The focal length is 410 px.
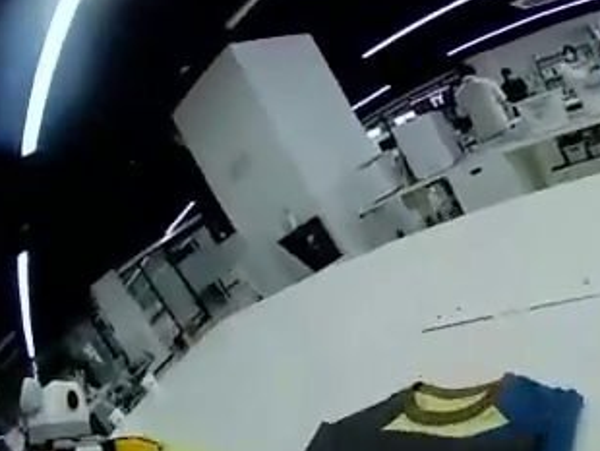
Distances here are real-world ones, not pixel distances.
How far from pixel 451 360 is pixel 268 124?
2830mm

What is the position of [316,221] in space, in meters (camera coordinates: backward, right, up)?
(-3.029, 0.120, 0.027)

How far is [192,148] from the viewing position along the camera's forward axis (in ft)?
12.07

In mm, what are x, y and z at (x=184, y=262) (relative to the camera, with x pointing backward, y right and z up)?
(-6353, -1851, -471)

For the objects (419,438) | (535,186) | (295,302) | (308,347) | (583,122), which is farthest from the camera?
(535,186)

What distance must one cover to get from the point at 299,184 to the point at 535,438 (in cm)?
288.8

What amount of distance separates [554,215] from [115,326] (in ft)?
19.76

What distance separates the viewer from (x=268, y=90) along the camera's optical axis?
10.248 ft

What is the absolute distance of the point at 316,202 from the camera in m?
3.05

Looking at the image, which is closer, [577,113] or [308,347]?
[308,347]

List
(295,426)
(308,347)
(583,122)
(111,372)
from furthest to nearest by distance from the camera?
(111,372), (583,122), (308,347), (295,426)

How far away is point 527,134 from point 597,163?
207.6 cm

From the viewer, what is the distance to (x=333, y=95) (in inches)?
140.55

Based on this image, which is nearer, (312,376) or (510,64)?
(312,376)

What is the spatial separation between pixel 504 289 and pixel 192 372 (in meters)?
1.19

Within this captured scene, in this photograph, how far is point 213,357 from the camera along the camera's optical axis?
4.625ft

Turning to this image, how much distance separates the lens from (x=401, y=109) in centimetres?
588.9

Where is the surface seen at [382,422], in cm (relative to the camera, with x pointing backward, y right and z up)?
(-42.1, 8.8, -22.5)

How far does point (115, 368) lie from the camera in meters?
5.30

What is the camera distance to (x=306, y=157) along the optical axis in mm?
3129

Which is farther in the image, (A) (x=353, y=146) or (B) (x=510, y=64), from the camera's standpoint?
(B) (x=510, y=64)

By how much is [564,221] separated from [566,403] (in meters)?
0.52

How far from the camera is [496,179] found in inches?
88.12
